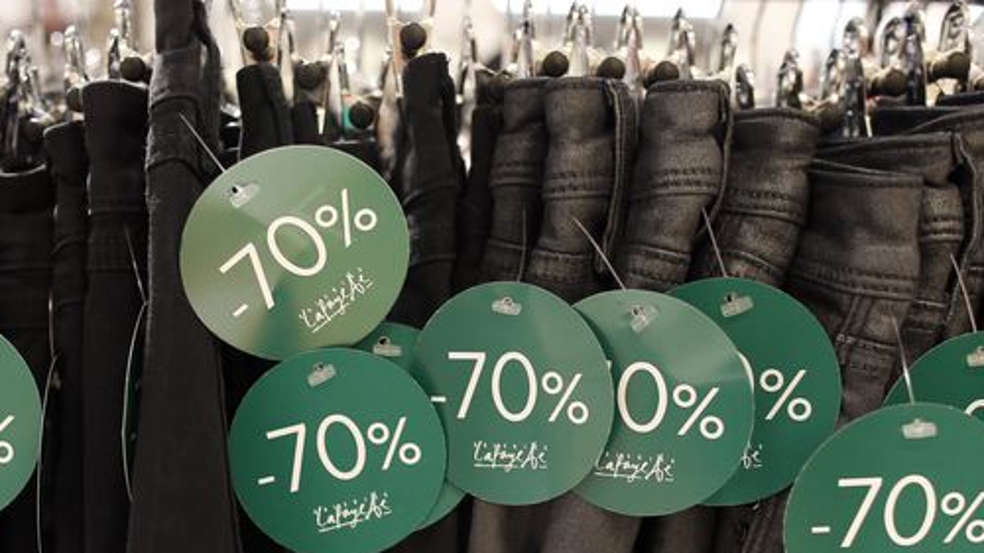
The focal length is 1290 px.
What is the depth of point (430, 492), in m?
0.562
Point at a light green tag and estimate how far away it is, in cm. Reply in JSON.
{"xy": [902, 516], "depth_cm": 56.8}
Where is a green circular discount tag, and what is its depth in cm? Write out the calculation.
Pixel: (294, 250)
Endpoints: (185, 286), (404, 215)
Apparent size = √((404 - 185)² + (286 - 215)²) = 230 px
Real size ≈ 9.9 cm
Distance = focal length × real size / apparent size = 1290 × 9.9 / 230 = 55.5 cm
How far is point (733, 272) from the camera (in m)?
0.581
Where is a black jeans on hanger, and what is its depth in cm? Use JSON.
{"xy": [107, 424], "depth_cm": 55.8}
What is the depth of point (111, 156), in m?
0.568
